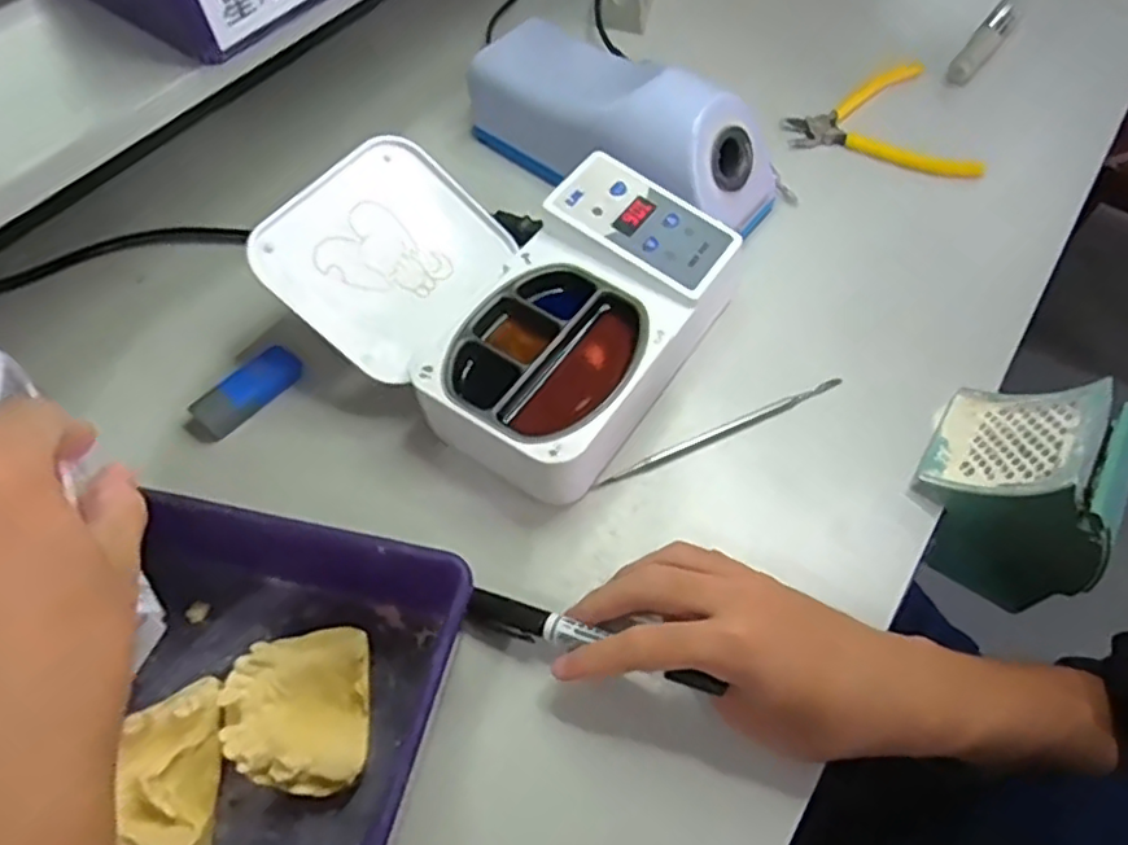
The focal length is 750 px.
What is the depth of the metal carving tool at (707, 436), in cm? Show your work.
Opposite edges: (593, 488), (842, 380)
Real size parallel to the image plane ≈ 15.9 cm
Size in the image = √((842 - 593)² + (488 - 380)²) = 271 px
Depth = focal length · real size / size in the image = 750 · 15.9 / 271 = 44.0 cm
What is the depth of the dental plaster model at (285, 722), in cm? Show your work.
Opposite edges: (318, 629), (318, 798)
Real size parallel to the image plane ≈ 7.5 cm
Size in the image = 798 - 629 = 169 px
Depth = focal length · real size / size in the image = 750 · 7.5 / 169 = 33.3 cm
